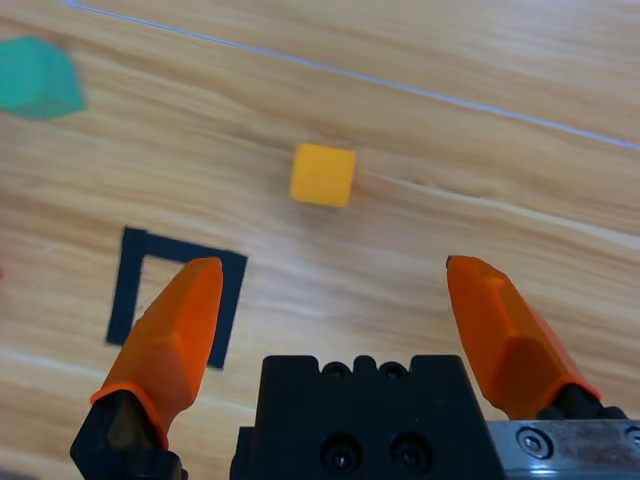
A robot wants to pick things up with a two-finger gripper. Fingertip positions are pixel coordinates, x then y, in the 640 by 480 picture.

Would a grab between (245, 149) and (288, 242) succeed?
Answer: No

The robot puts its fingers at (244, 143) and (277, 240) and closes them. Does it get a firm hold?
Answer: No

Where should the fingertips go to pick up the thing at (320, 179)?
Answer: [[282, 169], [363, 183]]

